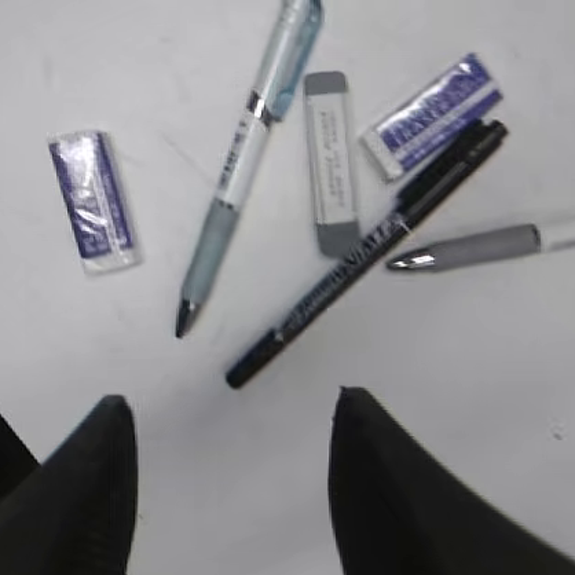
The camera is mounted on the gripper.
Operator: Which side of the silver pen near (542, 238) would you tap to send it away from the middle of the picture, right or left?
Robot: left
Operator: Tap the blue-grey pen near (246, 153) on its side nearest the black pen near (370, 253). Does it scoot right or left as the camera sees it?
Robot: left
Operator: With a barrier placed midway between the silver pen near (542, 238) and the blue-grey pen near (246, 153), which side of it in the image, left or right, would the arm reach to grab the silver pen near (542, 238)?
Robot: right
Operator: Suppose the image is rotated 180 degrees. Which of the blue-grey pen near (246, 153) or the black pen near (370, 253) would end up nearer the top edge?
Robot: the black pen
